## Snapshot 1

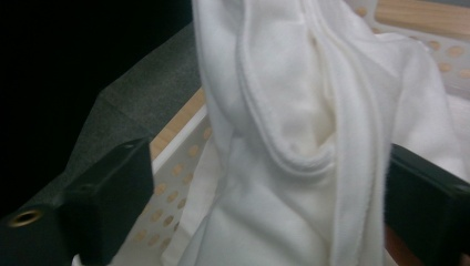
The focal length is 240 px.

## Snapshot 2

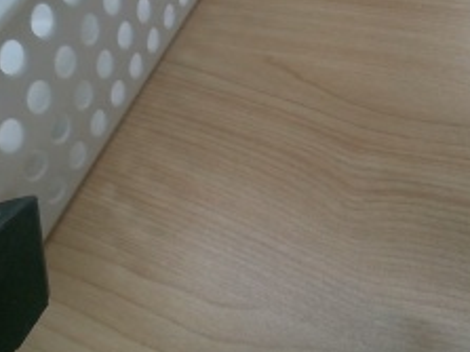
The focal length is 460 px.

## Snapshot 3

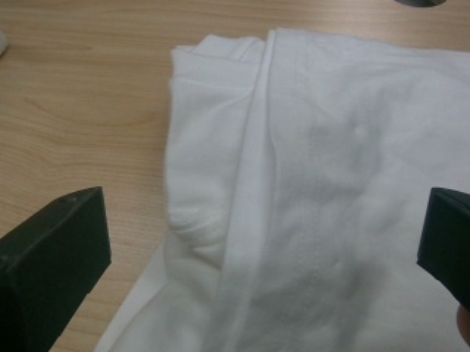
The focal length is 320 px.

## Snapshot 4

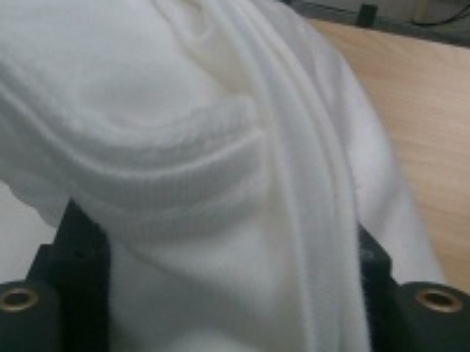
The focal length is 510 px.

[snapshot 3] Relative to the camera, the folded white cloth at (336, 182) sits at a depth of 12.3 centimeters.
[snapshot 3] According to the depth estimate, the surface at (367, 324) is 10.9 centimeters from the camera.
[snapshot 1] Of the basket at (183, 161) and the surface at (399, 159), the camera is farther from the basket at (183, 161).
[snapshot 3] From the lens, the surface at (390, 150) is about 13.8 centimeters away.
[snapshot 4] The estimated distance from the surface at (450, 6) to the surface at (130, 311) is 178.0 centimeters.
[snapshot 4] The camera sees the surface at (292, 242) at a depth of 7.9 centimeters.
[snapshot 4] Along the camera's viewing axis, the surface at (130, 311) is 8.1 centimeters out.
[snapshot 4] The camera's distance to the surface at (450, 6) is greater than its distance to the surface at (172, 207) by 157.2 centimeters.
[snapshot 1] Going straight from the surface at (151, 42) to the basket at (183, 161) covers 112.2 centimeters.
